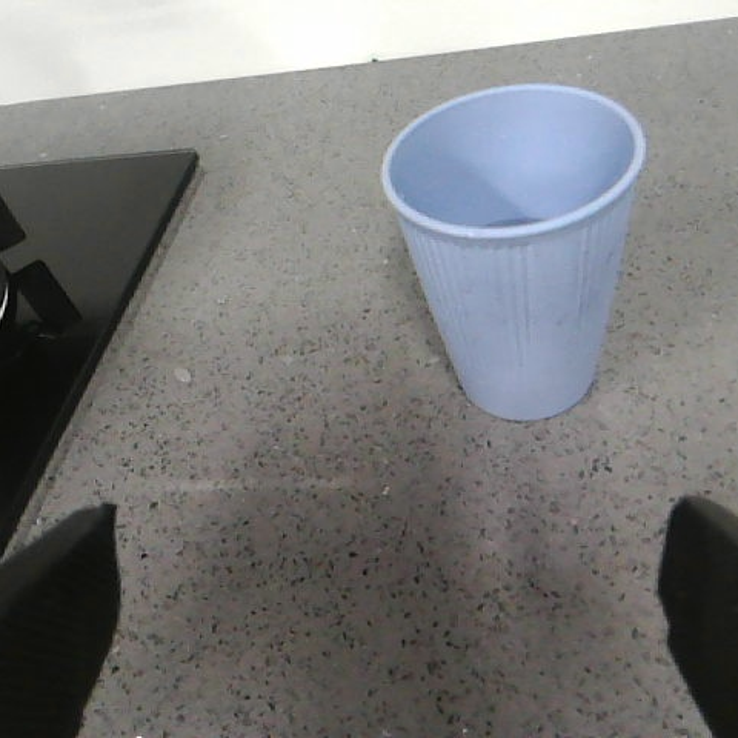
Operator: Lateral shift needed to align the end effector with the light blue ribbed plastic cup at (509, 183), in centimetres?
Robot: About 4.4 cm to the right, I think.
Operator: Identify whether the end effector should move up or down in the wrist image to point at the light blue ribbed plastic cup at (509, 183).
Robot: Direction: up.
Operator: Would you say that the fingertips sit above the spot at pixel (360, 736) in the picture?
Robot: Yes.
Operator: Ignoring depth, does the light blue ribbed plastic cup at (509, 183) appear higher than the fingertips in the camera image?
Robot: Yes.
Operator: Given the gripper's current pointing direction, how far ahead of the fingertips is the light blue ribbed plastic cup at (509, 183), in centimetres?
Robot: The light blue ribbed plastic cup at (509, 183): 18.7 cm.
